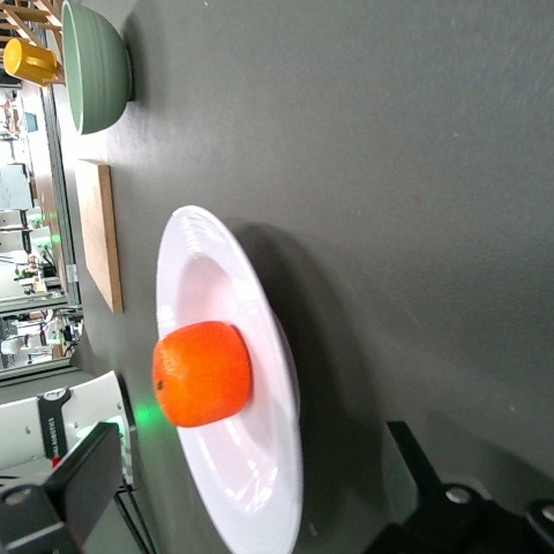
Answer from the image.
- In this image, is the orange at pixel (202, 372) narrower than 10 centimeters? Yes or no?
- Yes.
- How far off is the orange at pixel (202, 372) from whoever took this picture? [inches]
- 10.6 inches from the camera.
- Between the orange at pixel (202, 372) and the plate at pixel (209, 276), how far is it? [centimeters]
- Roughly 6.7 centimeters.
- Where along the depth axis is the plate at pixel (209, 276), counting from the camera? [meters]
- Close to 0.303 meters.
